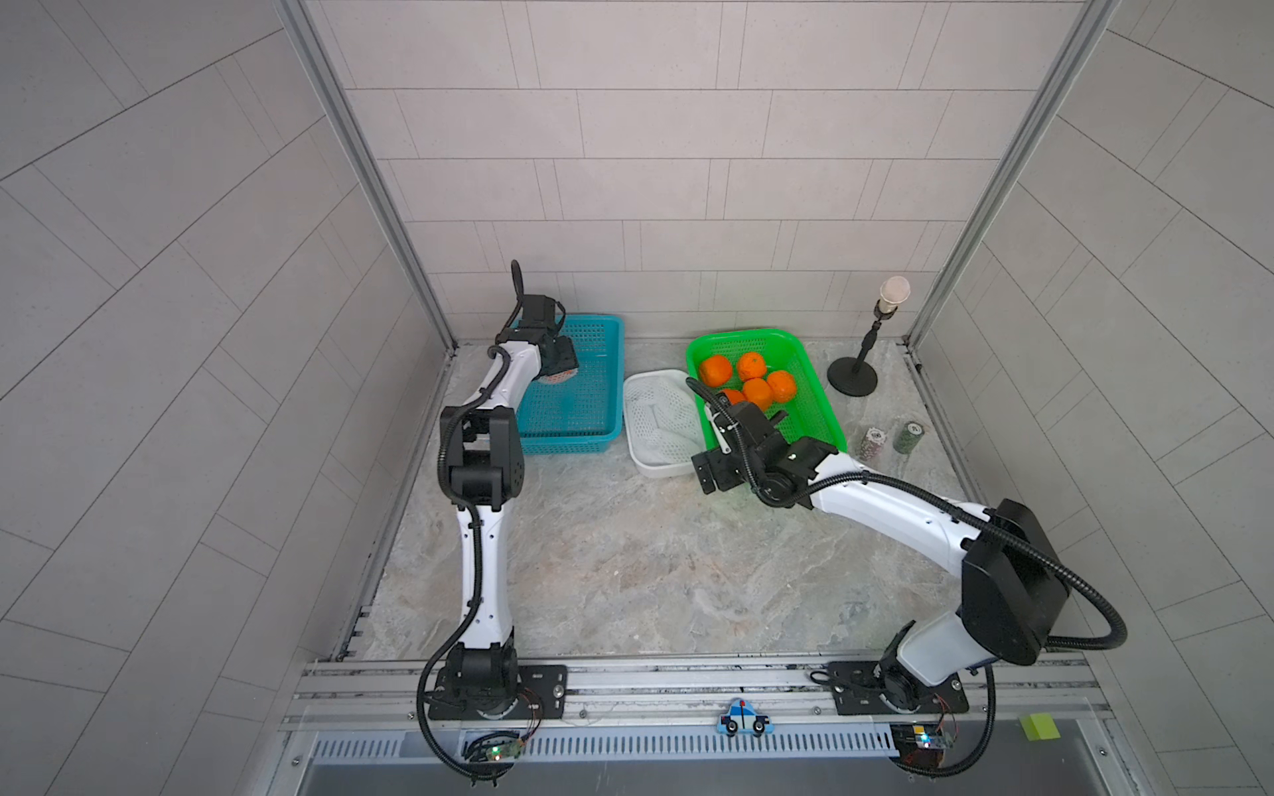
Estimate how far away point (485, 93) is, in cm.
82.8
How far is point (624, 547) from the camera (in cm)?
88.8
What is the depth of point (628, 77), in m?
0.81
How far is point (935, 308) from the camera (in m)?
1.17
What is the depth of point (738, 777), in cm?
68.9
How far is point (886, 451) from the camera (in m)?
1.02
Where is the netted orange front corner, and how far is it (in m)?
(783, 385), 1.061 m
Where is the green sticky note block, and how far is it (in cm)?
(1035, 726), 68.9 cm
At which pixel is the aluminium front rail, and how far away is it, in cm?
(619, 707), 72.8 cm
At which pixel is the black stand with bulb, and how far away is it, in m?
(852, 377), 1.141 m
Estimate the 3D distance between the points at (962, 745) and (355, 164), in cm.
134.5
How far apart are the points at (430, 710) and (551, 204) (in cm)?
88.6
